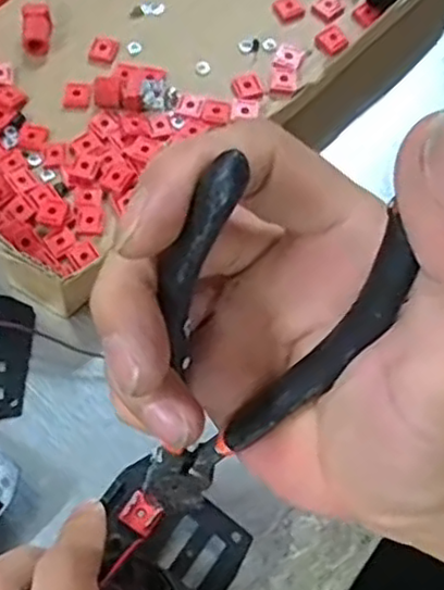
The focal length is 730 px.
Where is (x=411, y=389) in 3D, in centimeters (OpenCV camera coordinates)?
(4.2, 2.2, 16.5)

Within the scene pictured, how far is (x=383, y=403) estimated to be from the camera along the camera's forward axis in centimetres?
17.1

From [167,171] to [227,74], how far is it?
0.819 ft

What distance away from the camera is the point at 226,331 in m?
0.207

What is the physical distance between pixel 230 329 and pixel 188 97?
204 millimetres

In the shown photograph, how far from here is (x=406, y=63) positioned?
39.2 cm

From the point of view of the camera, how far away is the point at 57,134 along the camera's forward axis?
36.6 cm

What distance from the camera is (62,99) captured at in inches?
14.80

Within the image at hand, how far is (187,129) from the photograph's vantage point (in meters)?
0.371

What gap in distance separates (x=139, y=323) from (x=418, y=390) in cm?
6.4

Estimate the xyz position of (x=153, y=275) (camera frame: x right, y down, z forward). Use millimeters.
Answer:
(-16, -4, 170)

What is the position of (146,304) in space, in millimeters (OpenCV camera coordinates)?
(-18, 3, 166)

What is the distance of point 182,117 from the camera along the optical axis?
372 millimetres

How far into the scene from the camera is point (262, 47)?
39.8cm

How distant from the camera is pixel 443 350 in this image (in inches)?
6.27

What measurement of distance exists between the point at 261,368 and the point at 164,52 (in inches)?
9.40

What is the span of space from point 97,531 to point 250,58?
0.853 ft
